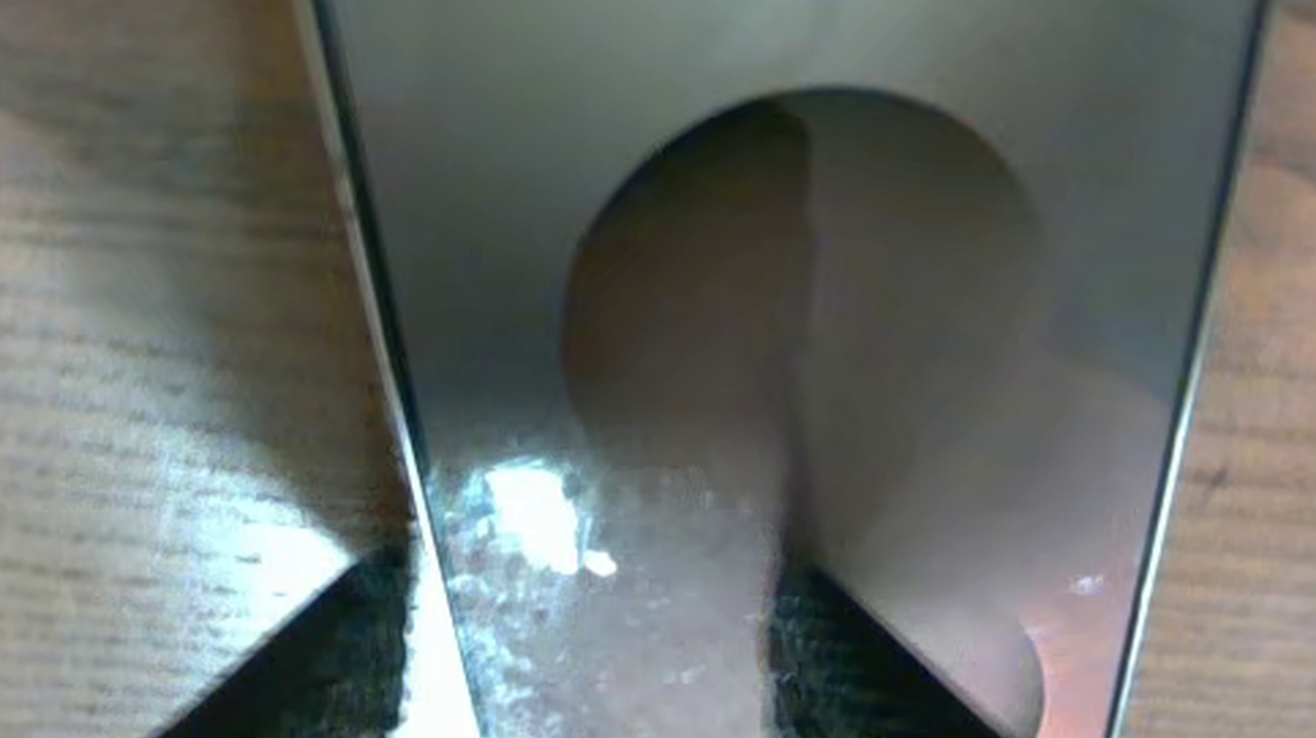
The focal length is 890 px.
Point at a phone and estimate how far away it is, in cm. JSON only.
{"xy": [786, 74], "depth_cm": 7.3}
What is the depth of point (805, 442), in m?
0.089
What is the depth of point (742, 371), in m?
0.085
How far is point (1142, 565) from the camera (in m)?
0.102
